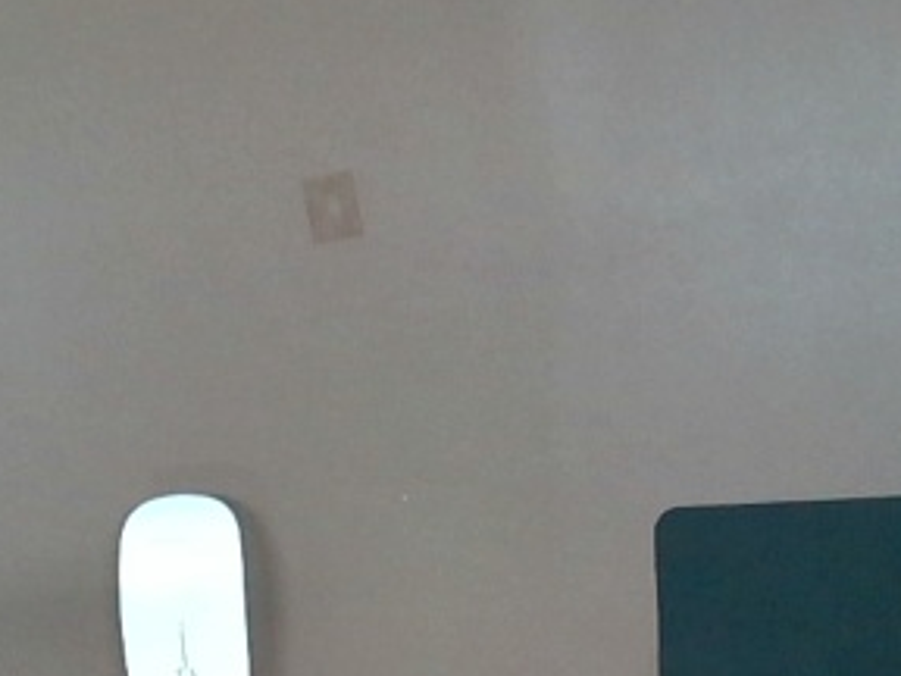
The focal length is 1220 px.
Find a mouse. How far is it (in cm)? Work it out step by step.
Location: (186, 655)
Opposite edges: (120, 618), (245, 611)
Size in pixels = sqrt((245 - 120)**2 + (618 - 611)**2) = 125 px
Physical size ~ 5.9 cm
Distance = focal length * physical size / size in pixels = 1220 * 5.9 / 125 = 57.6 cm
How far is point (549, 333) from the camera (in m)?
0.556
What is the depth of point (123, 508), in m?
0.574
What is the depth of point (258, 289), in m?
0.560
